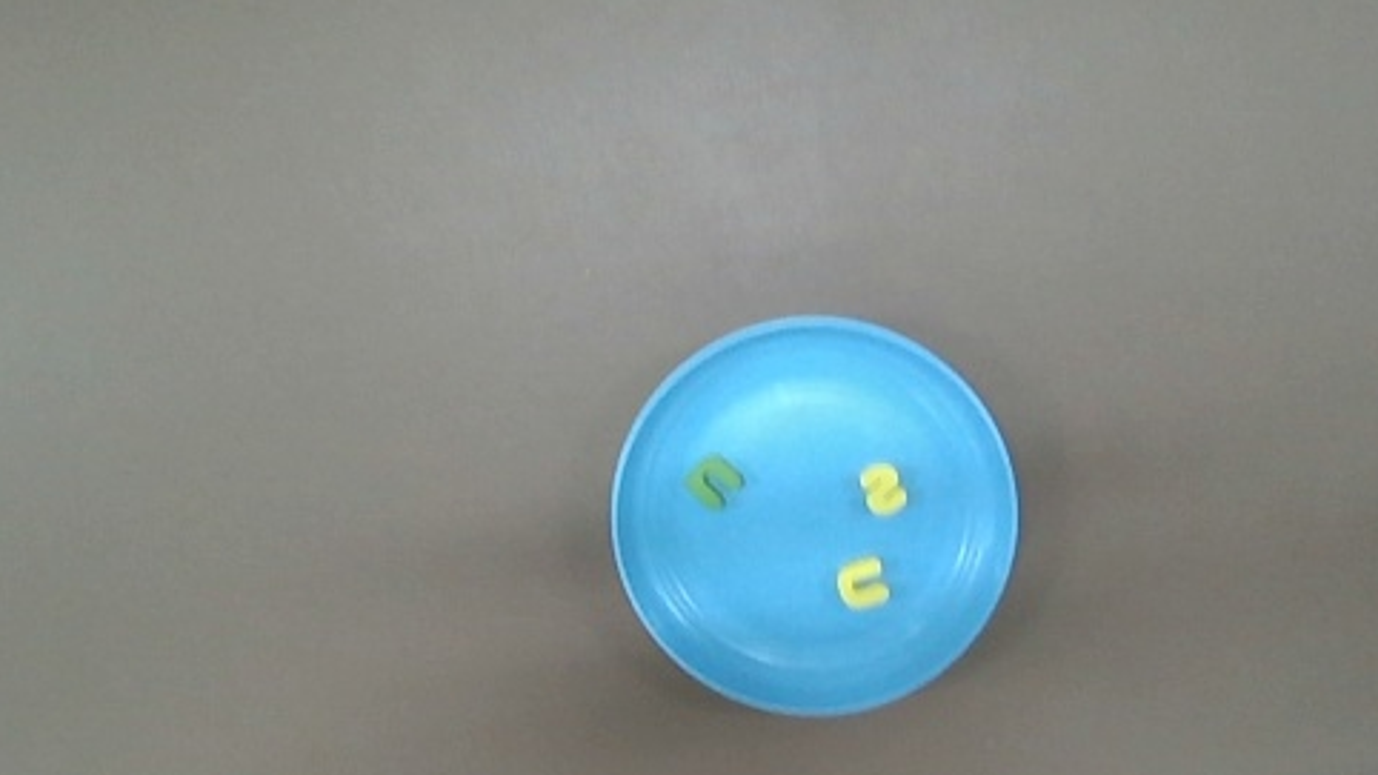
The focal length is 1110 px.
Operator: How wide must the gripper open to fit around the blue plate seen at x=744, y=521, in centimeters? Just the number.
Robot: 19.6
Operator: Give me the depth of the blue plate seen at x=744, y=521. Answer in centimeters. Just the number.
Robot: 55.9
